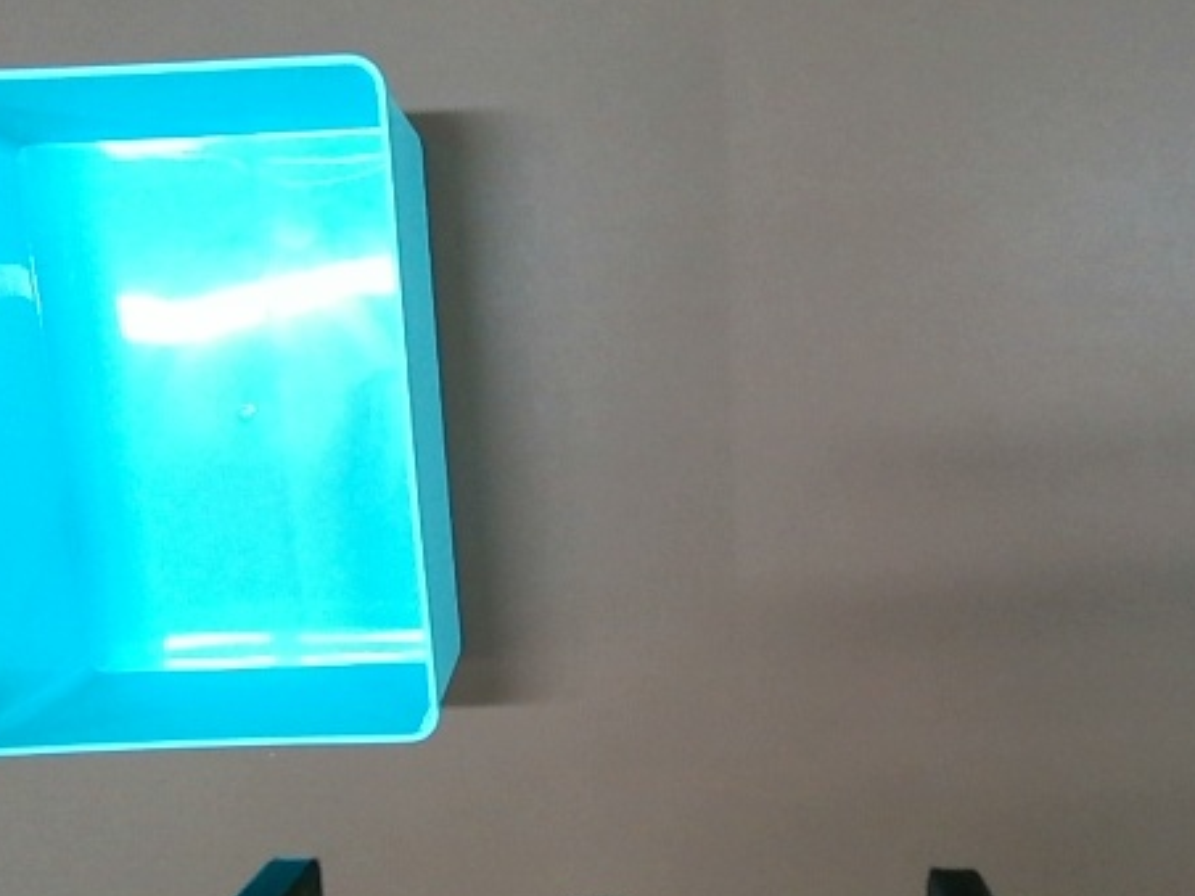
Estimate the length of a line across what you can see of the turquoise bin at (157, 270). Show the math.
Real size ≈ 32.4 cm
Edge pixels: (130, 68), (182, 745)
Apparent size = √((182 − 130)² + (745 − 68)²) = 679 px
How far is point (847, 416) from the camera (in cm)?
58.1
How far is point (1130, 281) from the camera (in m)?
0.568
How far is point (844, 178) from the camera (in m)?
0.557
